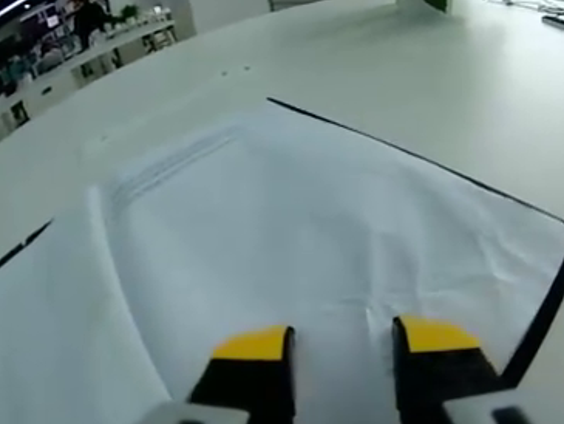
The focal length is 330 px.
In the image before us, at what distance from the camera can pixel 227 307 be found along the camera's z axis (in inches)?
5.62

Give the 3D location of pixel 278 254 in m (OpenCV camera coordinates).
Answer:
(-0.002, 0.021, 0.158)

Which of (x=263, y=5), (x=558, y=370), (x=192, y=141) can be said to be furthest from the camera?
(x=263, y=5)

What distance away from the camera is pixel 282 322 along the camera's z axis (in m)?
0.130

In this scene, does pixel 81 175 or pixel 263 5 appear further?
pixel 263 5

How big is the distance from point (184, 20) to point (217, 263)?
9.436 feet

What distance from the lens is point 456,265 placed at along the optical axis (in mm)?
124

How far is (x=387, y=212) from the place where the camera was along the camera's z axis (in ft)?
0.520

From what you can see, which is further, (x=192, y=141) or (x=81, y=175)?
(x=81, y=175)

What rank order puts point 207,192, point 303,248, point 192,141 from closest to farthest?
point 303,248
point 207,192
point 192,141

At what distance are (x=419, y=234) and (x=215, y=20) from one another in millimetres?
2801

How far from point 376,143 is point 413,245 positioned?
0.307 ft

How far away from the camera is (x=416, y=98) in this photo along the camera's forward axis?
0.903 ft

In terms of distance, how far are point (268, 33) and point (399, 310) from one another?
2.288 ft

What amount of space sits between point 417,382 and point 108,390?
0.137 m

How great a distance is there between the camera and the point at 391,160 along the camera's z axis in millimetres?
189

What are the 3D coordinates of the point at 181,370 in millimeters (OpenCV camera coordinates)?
(-46, 68, 124)

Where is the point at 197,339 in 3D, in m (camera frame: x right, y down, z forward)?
(-0.039, 0.056, 0.134)

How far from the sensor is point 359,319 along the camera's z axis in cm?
12.1

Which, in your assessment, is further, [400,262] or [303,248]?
[303,248]

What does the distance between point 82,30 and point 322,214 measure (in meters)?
4.417

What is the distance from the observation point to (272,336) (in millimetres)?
103

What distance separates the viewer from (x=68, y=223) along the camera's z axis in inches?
9.21
